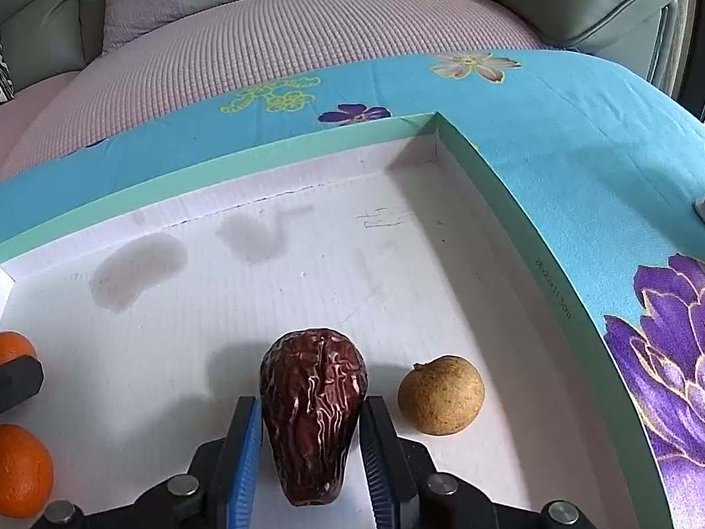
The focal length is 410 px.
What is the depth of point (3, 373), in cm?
13.1
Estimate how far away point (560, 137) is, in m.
0.207
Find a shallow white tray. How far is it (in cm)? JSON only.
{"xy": [150, 316], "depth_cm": 18.2}
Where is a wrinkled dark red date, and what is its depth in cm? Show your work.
Pixel: (313, 373)
Edge pixels: (313, 329), (313, 504)
Apparent span = 504 - 329 = 175 px
Physical span ≈ 5.3 cm
Distance = focal length × physical span / apparent span = 410 × 5.3 / 175 = 12.4 cm
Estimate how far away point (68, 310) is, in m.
0.197
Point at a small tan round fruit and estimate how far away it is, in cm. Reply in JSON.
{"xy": [443, 394], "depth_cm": 11.1}
